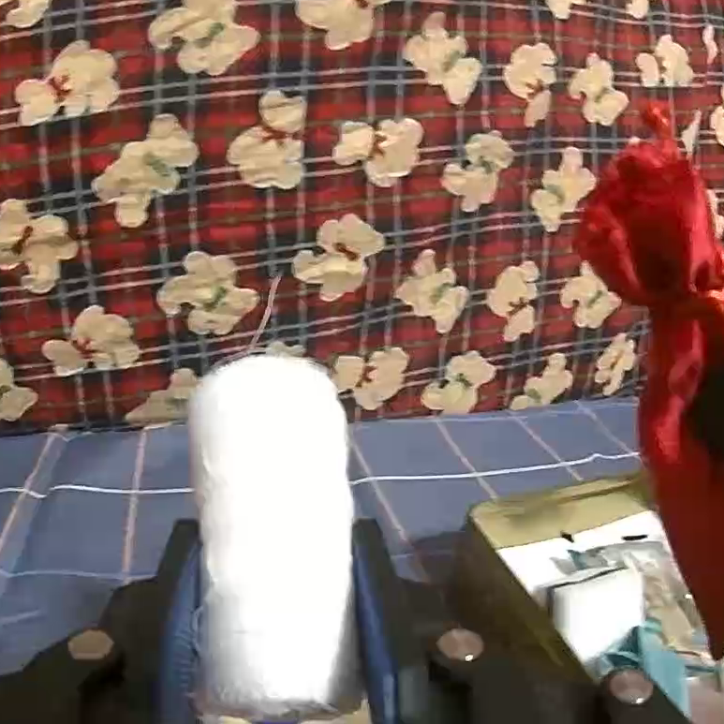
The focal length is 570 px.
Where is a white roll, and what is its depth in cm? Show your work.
Position in the image: (270, 443)
Opposite edges: (201, 540), (350, 534)
Size in the image = √((350 − 201)² + (540 − 534)²) = 149 px
Actual size ≈ 2.9 cm
Depth = focal length × actual size / size in the image = 570 × 2.9 / 149 = 11.1 cm
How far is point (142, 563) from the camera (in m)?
0.339
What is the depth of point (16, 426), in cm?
46.8
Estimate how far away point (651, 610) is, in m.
0.242
